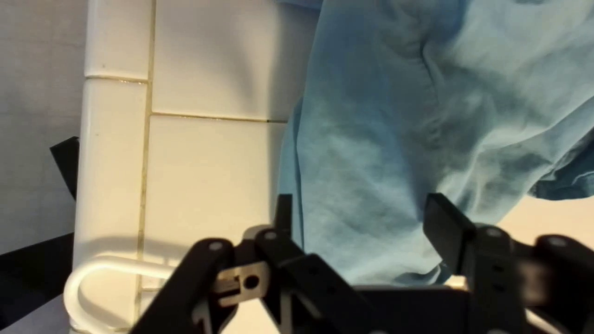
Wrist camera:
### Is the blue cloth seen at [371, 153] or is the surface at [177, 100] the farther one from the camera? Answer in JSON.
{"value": "surface at [177, 100]"}

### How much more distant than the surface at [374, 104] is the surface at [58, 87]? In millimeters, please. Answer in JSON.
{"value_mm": 879}

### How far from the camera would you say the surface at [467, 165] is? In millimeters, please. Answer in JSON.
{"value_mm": 183}

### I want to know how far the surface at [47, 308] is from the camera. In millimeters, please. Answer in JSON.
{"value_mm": 1027}

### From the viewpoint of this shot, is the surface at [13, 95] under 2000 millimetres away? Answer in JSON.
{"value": true}

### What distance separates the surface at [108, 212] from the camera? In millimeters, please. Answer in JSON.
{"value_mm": 210}

